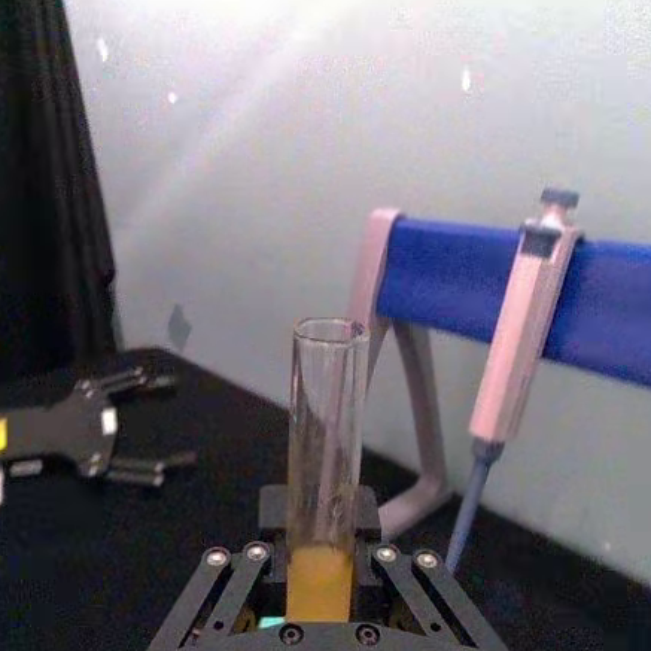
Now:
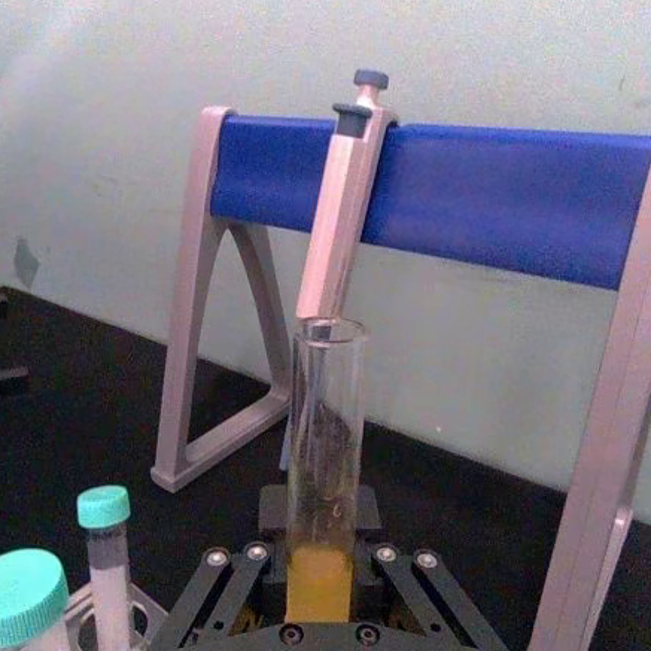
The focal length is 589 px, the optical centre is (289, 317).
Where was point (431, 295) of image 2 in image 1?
[602, 401]
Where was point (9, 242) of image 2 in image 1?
[166, 307]
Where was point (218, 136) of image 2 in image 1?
[388, 237]
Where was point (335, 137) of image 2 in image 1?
[521, 255]
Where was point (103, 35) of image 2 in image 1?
[271, 128]
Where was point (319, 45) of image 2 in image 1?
[488, 144]
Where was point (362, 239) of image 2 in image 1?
[544, 354]
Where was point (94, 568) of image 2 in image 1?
out of view
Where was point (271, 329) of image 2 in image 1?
[424, 422]
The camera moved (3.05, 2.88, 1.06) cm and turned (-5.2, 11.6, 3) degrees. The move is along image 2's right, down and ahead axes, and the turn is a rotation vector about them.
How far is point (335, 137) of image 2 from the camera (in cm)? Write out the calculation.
Same point in image 1: (521, 255)
Lens distortion: small
With the camera's turn undone = (521, 255) rotated by (5.2, -11.6, -3) degrees = (389, 197)
Parallax in y = 197 - 137 = 60 px
Pixels from centre = 197 - 317 = -120 px
Depth = (focal length · move down - pixels from centre · move ahead) / parallax = (589 · 2.88 - (-120) · 1.06) / 60 = (1696.32 - (-127.2)) / 60 = 1823.52 / 60 = 30.4 cm
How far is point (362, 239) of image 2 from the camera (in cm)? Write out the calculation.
Same point in image 1: (544, 354)
Lens distortion: small
With the camera's turn undone = (544, 354) rotated by (5.2, -11.6, -3) degrees = (412, 290)
Parallax in y = 290 - 239 = 51 px
Pixels from centre = 290 - 317 = -27 px
Depth = (focal length · move down - pixels from centre · move ahead) / parallax = (589 · 2.88 - (-27) · 1.06) / 51 = (1696.32 - (-28.62)) / 51 = 1724.94 / 51 = 33.8 cm
